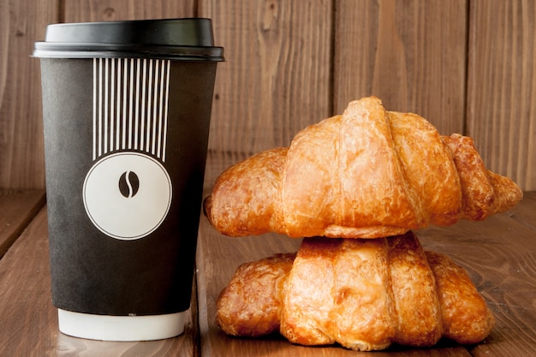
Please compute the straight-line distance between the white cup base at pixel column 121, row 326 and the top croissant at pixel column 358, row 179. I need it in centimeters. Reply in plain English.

The Euclidean distance from the white cup base at pixel column 121, row 326 to the top croissant at pixel column 358, row 179 measures 13.7cm.

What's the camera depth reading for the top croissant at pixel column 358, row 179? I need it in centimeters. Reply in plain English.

The camera is separated from the top croissant at pixel column 358, row 179 by 57.2cm.

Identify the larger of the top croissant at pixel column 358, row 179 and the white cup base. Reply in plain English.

Between the top croissant at pixel column 358, row 179 and the white cup base, the physically larger object is the top croissant.

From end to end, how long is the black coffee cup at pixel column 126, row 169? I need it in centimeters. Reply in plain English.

In the real world, the longest dimension of the black coffee cup at pixel column 126, row 169 is about 15.2cm.

